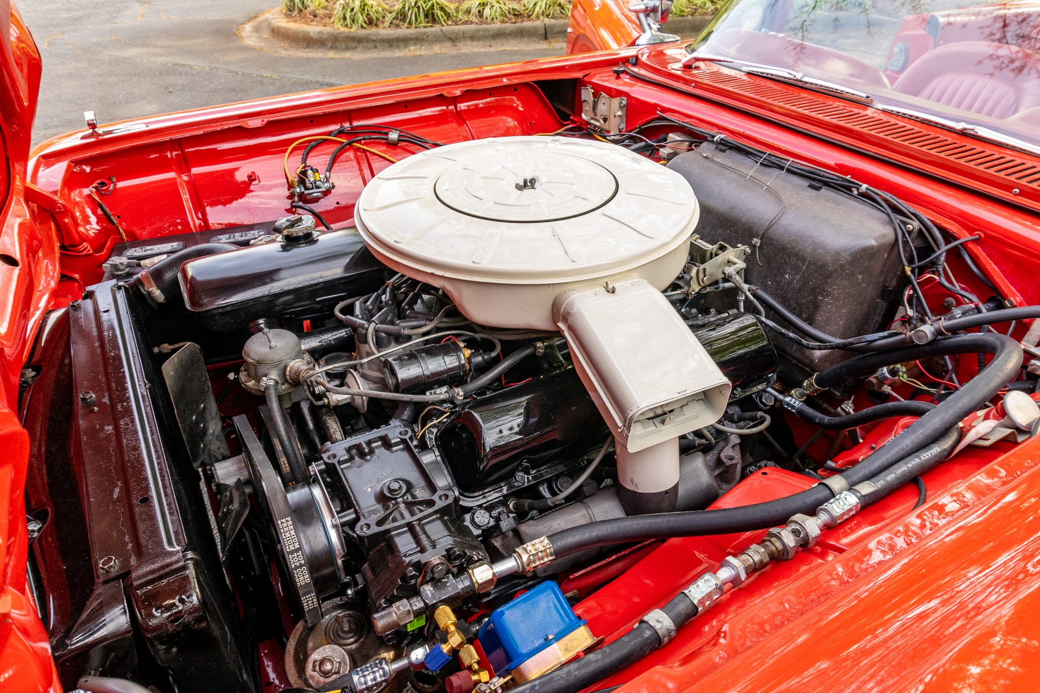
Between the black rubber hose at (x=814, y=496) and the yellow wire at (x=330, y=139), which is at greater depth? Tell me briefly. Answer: The yellow wire.
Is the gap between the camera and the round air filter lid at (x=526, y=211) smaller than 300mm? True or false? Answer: false
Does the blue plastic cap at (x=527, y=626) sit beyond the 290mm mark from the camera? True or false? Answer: true
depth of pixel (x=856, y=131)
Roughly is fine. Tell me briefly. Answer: Maybe 1034mm.
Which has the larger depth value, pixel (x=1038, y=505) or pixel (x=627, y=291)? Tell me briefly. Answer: I'd go with pixel (x=627, y=291).
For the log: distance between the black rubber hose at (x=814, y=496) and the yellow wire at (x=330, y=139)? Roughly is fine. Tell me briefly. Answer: Roughly 1013mm.
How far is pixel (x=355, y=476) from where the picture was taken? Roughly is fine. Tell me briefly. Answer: Close to 767mm.
